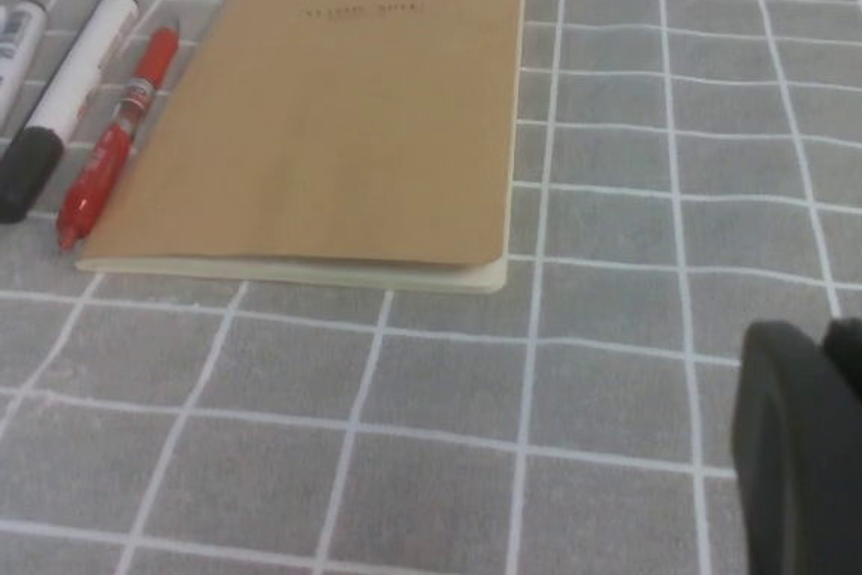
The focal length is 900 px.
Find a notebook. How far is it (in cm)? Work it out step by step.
Position in the image: (330, 114)
Endpoints: (165, 105), (514, 126)
Apparent span = sqrt((514 - 165)^2 + (126 - 105)^2) = 350 px
Physical span: about 13.9 cm
Distance = focal length * physical span / apparent span = 900 * 13.9 / 350 = 35.7 cm
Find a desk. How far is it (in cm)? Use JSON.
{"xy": [671, 306], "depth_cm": 28.8}
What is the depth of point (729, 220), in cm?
31.9
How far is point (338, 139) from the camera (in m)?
0.337
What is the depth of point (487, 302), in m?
0.290
